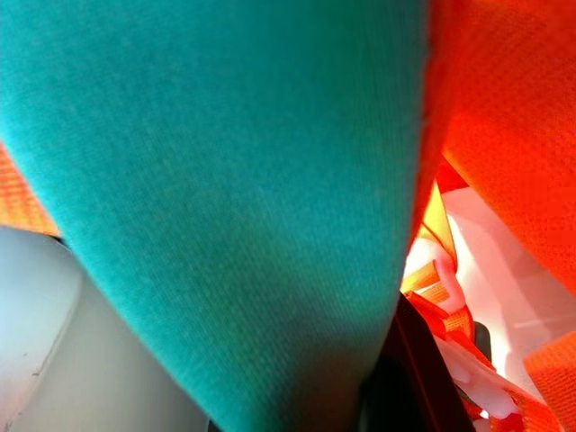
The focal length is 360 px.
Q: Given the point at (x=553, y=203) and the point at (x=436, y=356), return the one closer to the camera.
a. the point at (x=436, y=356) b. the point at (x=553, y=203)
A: a
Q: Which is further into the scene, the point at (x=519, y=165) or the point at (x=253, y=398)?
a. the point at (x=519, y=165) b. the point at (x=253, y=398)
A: a
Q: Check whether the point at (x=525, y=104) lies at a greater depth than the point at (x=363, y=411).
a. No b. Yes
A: b
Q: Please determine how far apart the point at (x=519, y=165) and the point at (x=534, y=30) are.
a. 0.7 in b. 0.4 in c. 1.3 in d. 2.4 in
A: c
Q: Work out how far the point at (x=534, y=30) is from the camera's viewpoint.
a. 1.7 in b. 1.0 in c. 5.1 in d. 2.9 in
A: d
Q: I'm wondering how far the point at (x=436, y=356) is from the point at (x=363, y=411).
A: 0.6 in
